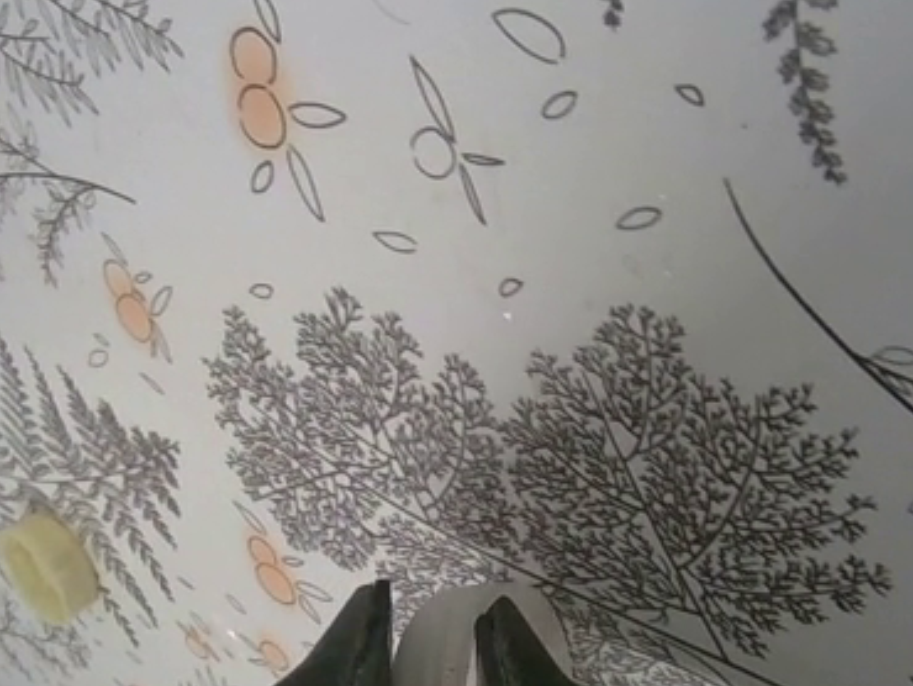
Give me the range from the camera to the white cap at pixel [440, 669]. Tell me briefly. The white cap at pixel [440, 669] has a depth from the camera of 14.0cm.
